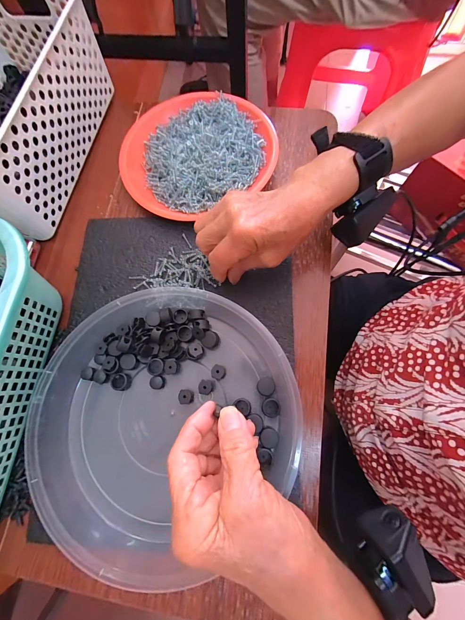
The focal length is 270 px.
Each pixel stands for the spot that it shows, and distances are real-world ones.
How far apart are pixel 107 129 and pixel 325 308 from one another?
1.316 ft

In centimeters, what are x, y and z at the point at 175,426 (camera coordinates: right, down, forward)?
(-5.6, 11.3, 26.0)

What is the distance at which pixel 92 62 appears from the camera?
1.120ft

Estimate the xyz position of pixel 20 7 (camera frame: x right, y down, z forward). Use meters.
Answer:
(-0.268, -0.382, 0.339)

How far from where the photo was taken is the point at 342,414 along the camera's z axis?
1.172ft

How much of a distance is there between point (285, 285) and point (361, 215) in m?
0.10

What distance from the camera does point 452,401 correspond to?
22.3 centimetres

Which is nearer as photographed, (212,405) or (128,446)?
(212,405)

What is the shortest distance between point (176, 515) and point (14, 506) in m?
0.22

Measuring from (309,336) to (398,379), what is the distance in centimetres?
10.1

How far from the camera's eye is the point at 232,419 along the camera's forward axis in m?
0.19

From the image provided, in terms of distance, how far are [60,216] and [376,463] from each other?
1.573ft

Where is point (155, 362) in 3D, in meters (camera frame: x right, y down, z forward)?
(-0.078, 0.053, 0.272)

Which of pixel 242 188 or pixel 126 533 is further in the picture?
pixel 242 188

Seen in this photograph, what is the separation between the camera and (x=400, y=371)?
0.28 meters

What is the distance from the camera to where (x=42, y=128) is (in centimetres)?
28.7

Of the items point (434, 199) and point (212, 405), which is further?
point (434, 199)

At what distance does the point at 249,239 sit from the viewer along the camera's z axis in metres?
0.22

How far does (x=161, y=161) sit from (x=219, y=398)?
0.953ft

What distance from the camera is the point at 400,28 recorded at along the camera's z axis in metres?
0.52

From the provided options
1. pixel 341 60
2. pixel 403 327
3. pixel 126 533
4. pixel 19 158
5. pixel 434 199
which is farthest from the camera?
pixel 341 60

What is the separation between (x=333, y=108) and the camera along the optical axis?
3.334 ft

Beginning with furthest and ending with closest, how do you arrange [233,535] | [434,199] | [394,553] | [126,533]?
[434,199], [126,533], [394,553], [233,535]
